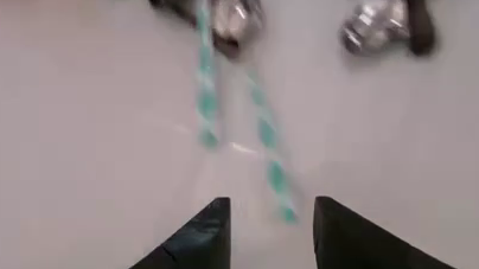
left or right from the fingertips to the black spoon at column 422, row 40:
right
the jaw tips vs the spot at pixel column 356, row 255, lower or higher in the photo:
higher
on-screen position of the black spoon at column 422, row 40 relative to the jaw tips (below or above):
above
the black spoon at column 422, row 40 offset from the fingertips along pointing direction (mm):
189
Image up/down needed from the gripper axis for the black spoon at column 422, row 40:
up
